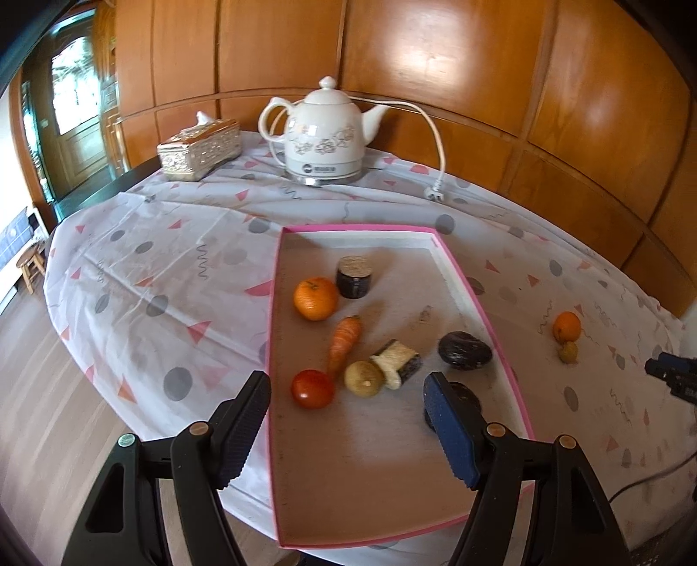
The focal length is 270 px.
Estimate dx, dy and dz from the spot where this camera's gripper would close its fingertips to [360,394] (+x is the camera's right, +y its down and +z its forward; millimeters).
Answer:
(11, 32, 57)

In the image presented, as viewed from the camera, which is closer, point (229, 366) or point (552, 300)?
point (229, 366)

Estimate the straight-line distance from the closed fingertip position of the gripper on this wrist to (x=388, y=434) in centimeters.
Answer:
8.6

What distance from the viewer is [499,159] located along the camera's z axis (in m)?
0.416

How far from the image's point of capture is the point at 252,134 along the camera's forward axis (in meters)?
0.574

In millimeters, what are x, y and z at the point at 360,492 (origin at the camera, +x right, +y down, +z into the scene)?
(9, 130, 151)

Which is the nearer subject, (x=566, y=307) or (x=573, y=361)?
(x=573, y=361)

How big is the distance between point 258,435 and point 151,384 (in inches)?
4.49

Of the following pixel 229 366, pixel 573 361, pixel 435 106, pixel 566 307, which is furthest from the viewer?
pixel 435 106

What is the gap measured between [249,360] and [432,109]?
538 millimetres

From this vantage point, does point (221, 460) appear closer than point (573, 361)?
Yes

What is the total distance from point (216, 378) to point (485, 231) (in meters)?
0.405

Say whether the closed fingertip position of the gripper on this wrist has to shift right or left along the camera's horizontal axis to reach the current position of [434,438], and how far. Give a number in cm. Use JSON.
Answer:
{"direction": "right", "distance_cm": 6.8}

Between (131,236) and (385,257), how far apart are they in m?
0.404

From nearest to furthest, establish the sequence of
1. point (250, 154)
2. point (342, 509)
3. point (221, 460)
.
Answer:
1. point (221, 460)
2. point (342, 509)
3. point (250, 154)

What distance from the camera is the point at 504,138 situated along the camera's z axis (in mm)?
384

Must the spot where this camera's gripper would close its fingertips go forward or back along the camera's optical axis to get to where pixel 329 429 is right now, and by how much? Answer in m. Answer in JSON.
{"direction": "forward", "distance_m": 0.050}

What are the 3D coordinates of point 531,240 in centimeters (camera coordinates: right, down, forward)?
(31.3, -10.6, 36.6)

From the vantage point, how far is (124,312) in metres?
0.227

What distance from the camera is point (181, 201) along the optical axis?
394mm

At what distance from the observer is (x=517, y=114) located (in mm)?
331

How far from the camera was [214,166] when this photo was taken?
19.00 inches

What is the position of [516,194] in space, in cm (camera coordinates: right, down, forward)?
(35.5, -22.7, 44.5)

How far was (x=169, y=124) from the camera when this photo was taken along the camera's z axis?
2.089 feet

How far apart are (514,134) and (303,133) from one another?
0.399m

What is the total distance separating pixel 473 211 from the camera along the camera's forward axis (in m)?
0.435

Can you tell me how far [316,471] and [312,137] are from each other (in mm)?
448
